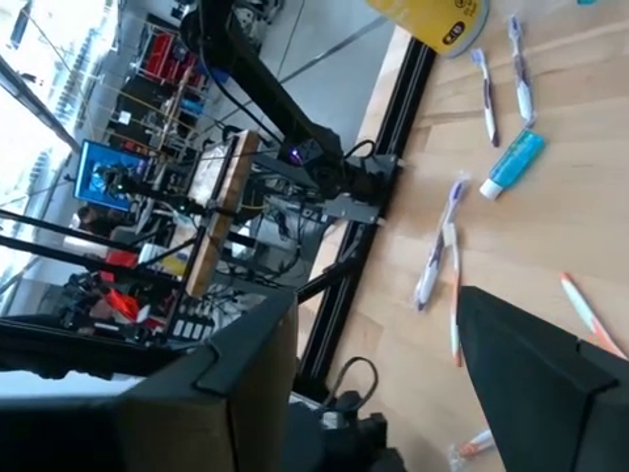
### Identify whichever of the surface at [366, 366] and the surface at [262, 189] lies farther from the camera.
The surface at [262, 189]

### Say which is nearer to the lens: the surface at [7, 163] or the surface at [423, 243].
The surface at [423, 243]

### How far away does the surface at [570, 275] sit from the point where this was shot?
Around 402 mm

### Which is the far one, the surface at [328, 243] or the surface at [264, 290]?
The surface at [264, 290]

